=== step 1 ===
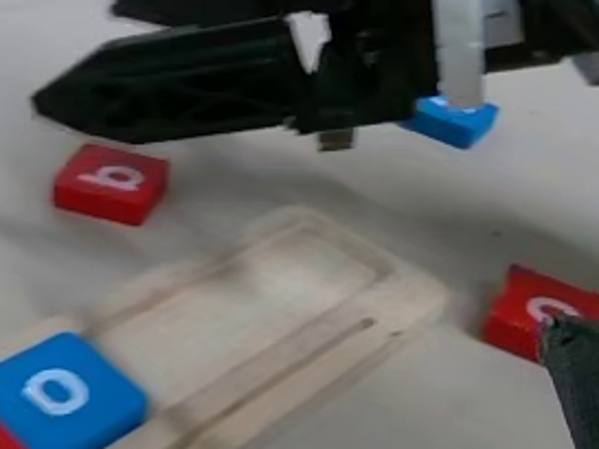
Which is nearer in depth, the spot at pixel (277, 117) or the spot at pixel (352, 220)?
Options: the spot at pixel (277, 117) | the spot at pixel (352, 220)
the spot at pixel (277, 117)
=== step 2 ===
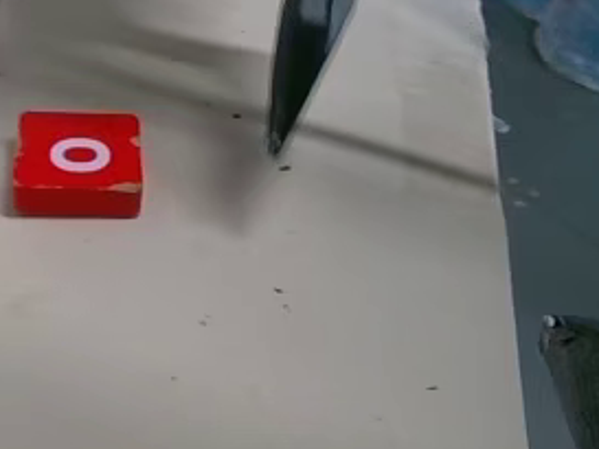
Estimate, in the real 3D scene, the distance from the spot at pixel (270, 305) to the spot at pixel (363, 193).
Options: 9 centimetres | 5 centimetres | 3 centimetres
5 centimetres
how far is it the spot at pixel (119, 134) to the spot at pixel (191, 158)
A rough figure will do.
2 centimetres
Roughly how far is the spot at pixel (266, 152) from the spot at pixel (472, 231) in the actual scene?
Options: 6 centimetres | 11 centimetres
6 centimetres
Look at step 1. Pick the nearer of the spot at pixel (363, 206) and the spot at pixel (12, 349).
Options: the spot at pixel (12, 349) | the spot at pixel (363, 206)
the spot at pixel (12, 349)
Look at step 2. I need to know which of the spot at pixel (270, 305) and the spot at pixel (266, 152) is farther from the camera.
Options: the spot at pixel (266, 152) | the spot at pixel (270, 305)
the spot at pixel (266, 152)
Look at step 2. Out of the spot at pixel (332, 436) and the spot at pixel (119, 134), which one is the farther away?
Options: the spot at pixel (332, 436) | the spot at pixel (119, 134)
the spot at pixel (119, 134)
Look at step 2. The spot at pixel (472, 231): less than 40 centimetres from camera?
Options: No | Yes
Yes
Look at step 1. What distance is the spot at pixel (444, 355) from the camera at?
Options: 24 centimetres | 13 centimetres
24 centimetres
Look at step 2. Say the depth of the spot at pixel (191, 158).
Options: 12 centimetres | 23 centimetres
23 centimetres
